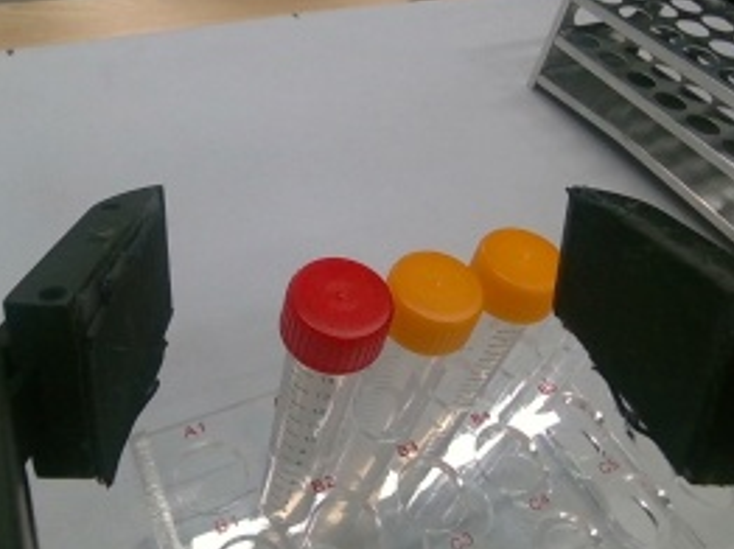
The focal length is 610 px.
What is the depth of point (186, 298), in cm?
26.4
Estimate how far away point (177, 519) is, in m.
0.200
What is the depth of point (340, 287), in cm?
11.7
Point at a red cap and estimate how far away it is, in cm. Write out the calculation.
Location: (337, 309)
Edge pixels: (317, 370), (353, 262)
Size in pixels = √((353 - 317)² + (370 - 262)²) = 114 px
Physical size ≈ 2.2 cm
Distance = focal length · physical size / size in pixels = 610 · 2.2 / 114 = 11.8 cm
